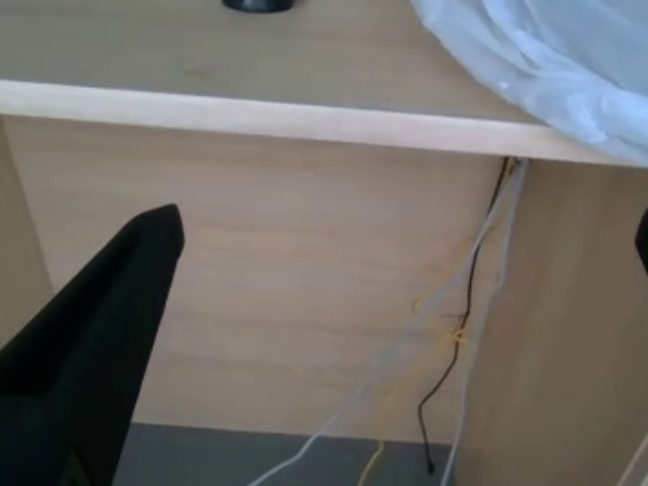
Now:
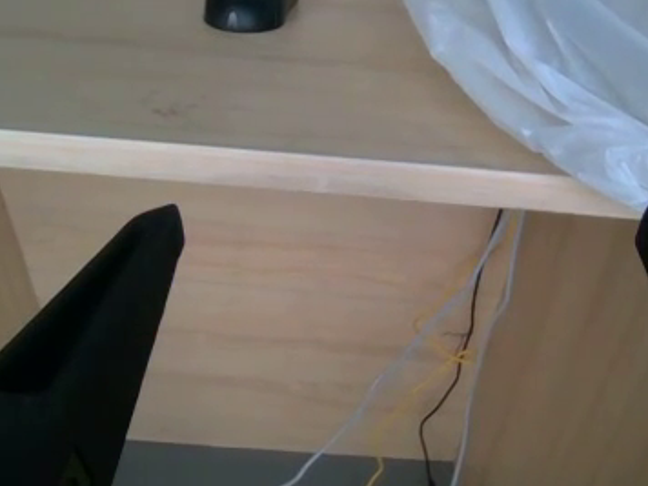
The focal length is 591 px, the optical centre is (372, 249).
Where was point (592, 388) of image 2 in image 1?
[577, 352]
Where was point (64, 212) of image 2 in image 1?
[79, 196]
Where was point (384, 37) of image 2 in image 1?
[384, 18]
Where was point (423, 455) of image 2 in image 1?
[422, 438]
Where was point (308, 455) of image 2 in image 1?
[307, 438]
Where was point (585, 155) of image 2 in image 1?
[551, 102]
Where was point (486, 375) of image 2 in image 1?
[481, 355]
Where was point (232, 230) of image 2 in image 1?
[238, 214]
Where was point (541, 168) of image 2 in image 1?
[519, 118]
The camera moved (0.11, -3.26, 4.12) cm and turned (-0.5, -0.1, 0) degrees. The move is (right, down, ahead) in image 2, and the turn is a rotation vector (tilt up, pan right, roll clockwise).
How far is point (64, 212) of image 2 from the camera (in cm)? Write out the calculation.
In image 1: (79, 196)
Lens distortion: small
Corrected for the turn = (79, 196) rotated by (0.5, 0.1, 0) degrees = (80, 191)
Shift in y = 191 - 212 = -21 px
Pixels from centre = 191 - 249 = -58 px
Depth = (focal length * move down - pixels from centre * move ahead) / shift = (591 * (-3.26) - (-58) * 4.12) / (-21) = (-1926.66 - (-238.96)) / (-21) = -1687.7 / (-21) = 80.4 cm
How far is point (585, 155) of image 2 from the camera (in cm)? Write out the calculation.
In image 1: (551, 102)
Lens distortion: small
Corrected for the turn = (551, 102) rotated by (0.5, 0.1, 0) degrees = (553, 96)
Shift in y = 96 - 155 = -59 px
Pixels from centre = 96 - 249 = -153 px
Depth = (focal length * move down - pixels from centre * move ahead) / shift = (591 * (-3.26) - (-153) * 4.12) / (-59) = (-1926.66 - (-630.36)) / (-59) = -1296.3 / (-59) = 22.0 cm
